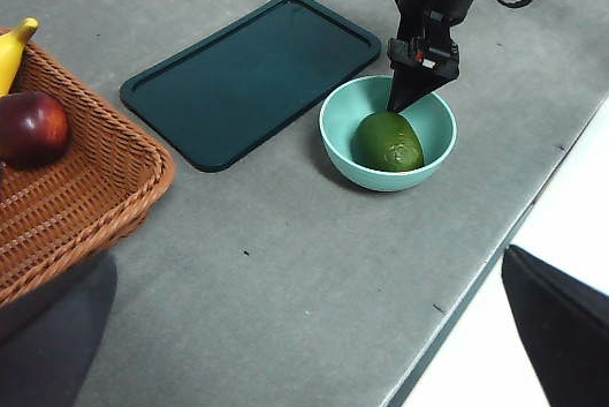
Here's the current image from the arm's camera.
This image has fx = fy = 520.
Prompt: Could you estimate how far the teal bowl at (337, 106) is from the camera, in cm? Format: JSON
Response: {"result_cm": 49.1}

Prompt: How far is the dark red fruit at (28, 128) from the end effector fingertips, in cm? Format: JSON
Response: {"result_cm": 40.0}

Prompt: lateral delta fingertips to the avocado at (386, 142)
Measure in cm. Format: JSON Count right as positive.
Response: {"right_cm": 6.4}

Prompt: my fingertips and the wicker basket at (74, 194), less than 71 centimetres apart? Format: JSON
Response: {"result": true}

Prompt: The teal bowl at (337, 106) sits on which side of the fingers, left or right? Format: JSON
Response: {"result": "right"}

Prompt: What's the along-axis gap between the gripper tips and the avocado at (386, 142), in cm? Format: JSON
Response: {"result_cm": 32.1}

